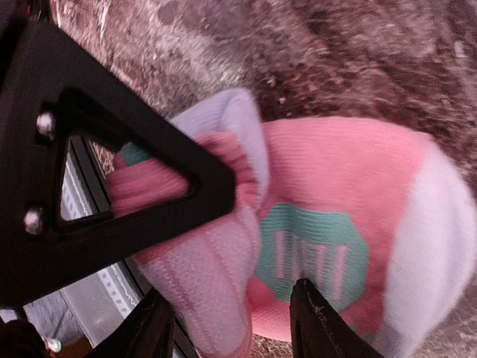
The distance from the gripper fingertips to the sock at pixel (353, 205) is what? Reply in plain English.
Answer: Distance from the fingertips to the sock at pixel (353, 205): 2.4 inches.
